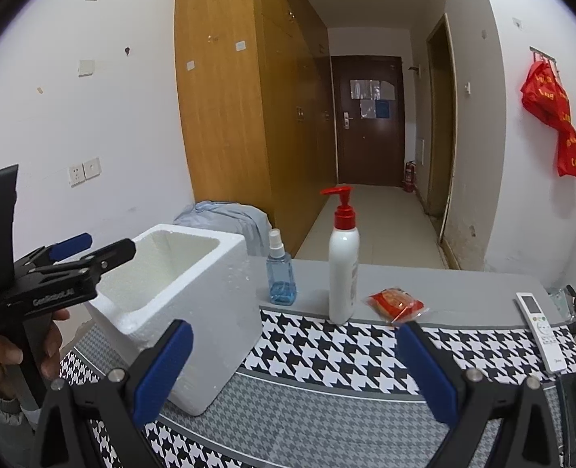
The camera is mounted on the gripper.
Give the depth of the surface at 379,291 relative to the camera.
15.9 inches
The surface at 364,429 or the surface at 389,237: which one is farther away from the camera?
The surface at 389,237
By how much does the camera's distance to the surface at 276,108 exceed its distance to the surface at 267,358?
43.5 inches
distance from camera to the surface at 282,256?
14.8 inches
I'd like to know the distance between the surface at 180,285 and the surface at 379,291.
13.0 inches
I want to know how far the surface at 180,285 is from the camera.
8.0 inches
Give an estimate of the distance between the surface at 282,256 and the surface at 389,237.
77.6 inches
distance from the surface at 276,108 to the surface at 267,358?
57.4 inches
